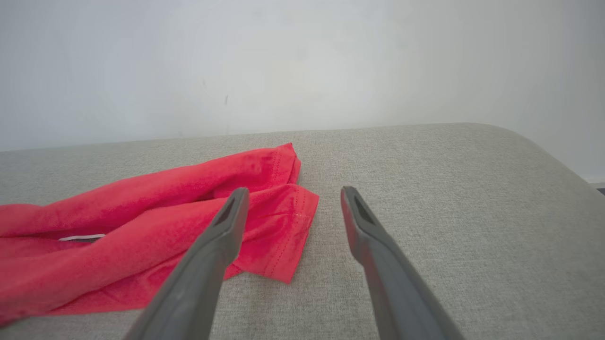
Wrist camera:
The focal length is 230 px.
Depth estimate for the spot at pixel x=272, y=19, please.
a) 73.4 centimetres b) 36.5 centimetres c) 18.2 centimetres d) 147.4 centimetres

b) 36.5 centimetres

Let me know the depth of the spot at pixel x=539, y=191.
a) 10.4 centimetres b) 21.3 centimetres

b) 21.3 centimetres

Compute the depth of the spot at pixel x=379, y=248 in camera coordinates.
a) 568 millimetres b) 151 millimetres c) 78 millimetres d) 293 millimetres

c) 78 millimetres

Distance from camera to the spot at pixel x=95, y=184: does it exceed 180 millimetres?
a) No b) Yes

b) Yes

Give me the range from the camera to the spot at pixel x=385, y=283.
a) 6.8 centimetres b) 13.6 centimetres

a) 6.8 centimetres

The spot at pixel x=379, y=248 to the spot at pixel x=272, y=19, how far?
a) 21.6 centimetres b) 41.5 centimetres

b) 41.5 centimetres

